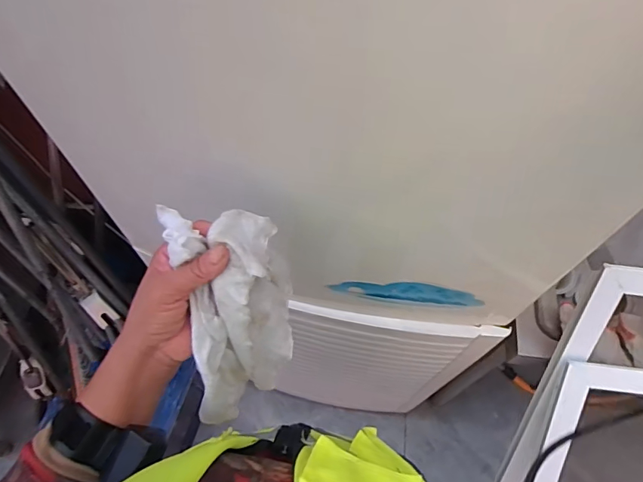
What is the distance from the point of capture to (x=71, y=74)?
0.51m

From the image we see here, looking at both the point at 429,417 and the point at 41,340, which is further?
the point at 429,417

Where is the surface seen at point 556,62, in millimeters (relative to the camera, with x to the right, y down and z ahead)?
(289, -217, 569)

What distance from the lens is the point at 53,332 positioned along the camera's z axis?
45.99 inches

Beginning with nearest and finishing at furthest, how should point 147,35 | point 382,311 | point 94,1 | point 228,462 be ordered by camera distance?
point 228,462 → point 94,1 → point 147,35 → point 382,311

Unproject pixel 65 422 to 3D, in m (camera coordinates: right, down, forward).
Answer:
(-0.205, 0.146, 0.348)

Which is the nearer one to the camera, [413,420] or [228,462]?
[228,462]

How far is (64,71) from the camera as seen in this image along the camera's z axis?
1.637ft

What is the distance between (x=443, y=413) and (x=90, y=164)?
1335mm

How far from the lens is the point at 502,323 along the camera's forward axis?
653mm

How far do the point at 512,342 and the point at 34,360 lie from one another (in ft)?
3.99

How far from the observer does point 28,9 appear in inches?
17.33

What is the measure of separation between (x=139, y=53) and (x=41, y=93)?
16.8 cm

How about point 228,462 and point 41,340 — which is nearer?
point 228,462

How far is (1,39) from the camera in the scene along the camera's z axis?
412mm

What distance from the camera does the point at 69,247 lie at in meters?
1.01

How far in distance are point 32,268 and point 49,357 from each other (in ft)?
1.48

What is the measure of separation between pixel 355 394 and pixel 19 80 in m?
1.25

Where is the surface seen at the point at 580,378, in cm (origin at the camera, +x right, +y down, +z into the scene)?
(38.0, 20.3, 65.4)

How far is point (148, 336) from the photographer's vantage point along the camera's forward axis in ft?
1.15

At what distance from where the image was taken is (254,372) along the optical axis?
16.54 inches

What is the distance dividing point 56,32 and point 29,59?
0.05 meters

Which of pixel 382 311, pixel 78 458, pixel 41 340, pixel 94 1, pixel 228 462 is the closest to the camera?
pixel 228 462
